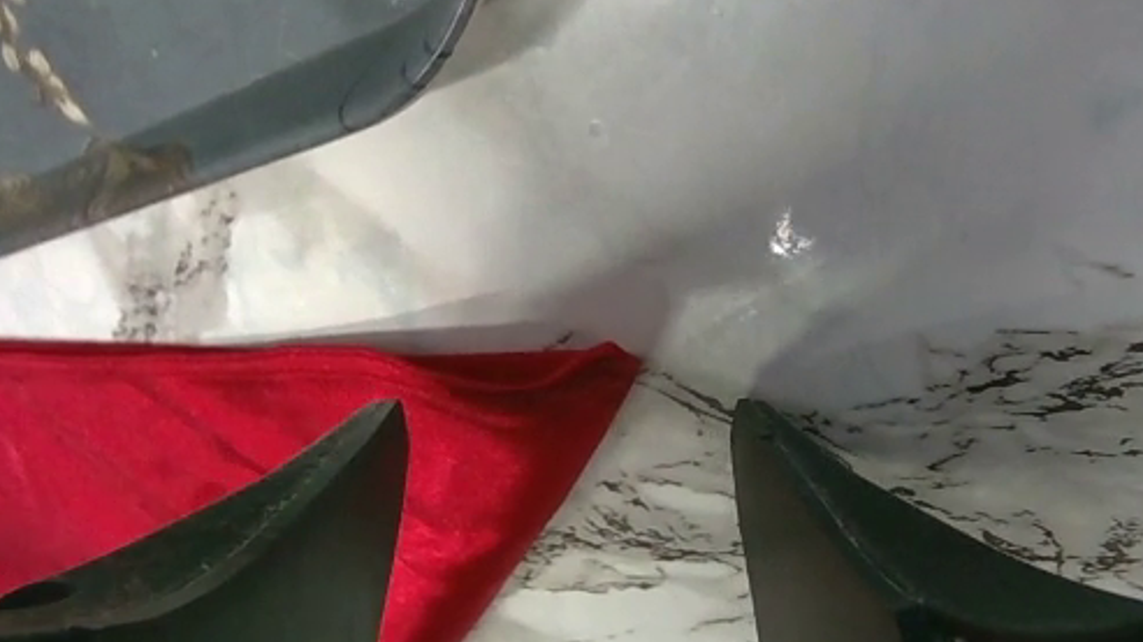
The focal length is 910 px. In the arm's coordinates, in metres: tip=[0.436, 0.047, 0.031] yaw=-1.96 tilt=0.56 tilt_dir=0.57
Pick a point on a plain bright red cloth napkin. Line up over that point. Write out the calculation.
Plain bright red cloth napkin: pixel (12, 460)
Going straight down, the gripper lands at: (606, 375)
Offset right in the image ≈ -0.219 m
Offset up in the image ≈ -0.104 m
Image right, in the arm's axes = (cos(yaw), sin(yaw)) = (cos(-1.96), sin(-1.96)) = (-0.379, -0.925)
Image up, in the arm's axes = (-sin(yaw), cos(yaw)) = (0.925, -0.379)
Move = offset right × image right + offset up × image up = -0.219 × (-0.379, -0.925) + (-0.104) × (0.925, -0.379) = (-0.013, 0.242) m
Target = tip + move = (0.436, 0.047) + (-0.013, 0.242) = (0.423, 0.289) m
Distance to move = √((-0.013)² + 0.242²) = 0.242 m
Lined up before moving (within 0.02 m)? 0.242 ≥ 0.02, so no
